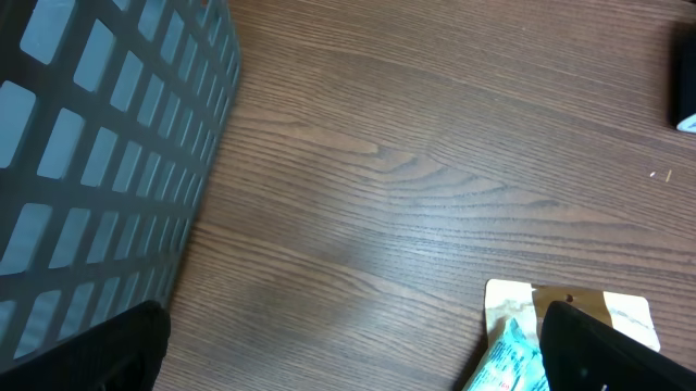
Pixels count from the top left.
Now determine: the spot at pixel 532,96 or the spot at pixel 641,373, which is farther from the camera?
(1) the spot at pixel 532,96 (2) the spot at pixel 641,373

(1)

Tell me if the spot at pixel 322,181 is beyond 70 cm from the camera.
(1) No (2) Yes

(1)

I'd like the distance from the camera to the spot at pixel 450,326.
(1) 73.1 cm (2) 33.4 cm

(2)

